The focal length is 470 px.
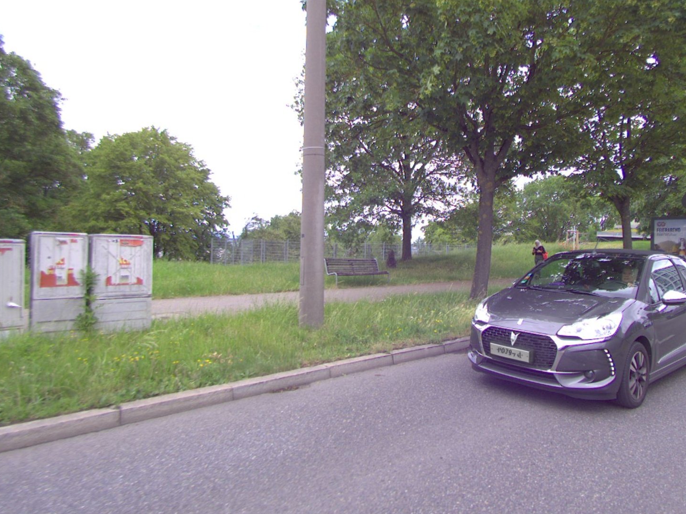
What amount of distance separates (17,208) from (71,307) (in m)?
22.1

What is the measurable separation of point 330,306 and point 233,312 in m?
1.70

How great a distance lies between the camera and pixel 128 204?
39.3m

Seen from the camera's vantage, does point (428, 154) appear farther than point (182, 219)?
No

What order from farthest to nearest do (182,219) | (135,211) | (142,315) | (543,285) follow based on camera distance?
1. (182,219)
2. (135,211)
3. (142,315)
4. (543,285)

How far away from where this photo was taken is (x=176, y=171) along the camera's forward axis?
4273 centimetres

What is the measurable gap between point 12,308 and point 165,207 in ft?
125

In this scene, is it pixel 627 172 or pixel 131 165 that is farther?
pixel 131 165

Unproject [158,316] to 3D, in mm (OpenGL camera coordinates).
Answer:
(-2863, -894, -7478)

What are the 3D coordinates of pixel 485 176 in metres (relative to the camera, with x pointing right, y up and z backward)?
(3.00, 1.64, -9.74)

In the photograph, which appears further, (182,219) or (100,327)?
(182,219)

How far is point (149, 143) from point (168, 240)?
8421mm

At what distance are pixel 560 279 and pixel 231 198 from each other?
48.1 m

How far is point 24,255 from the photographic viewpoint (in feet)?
20.0

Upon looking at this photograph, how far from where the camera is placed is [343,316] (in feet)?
26.4

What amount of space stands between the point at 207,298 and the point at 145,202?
112 feet

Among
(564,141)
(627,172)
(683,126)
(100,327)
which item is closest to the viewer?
(100,327)

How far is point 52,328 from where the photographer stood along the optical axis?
243 inches

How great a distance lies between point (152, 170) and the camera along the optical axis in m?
43.7

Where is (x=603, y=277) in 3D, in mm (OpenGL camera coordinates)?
(3723, -284, -6607)

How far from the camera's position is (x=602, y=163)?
14818 mm

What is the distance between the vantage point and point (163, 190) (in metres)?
40.8

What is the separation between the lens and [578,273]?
6.59 metres
